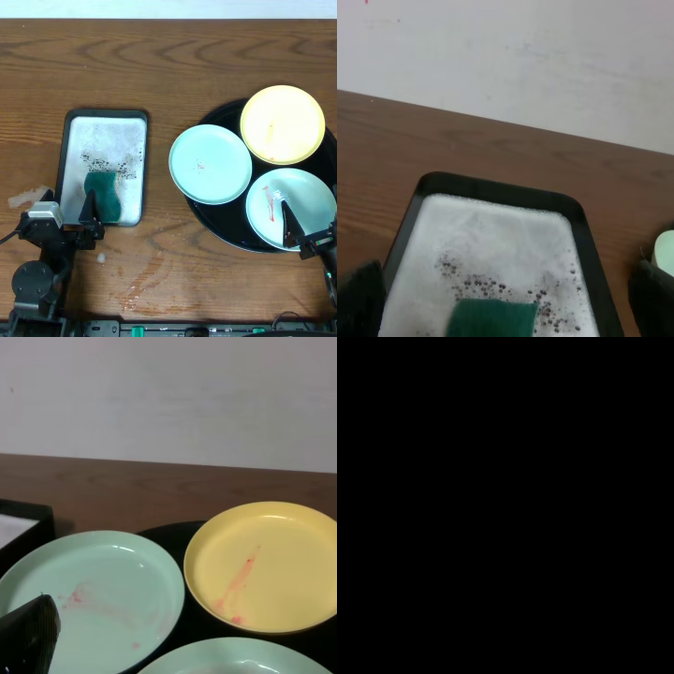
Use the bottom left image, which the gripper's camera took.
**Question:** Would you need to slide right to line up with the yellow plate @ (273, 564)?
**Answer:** Yes.

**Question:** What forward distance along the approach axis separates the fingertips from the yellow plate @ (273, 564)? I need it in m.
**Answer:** 0.206

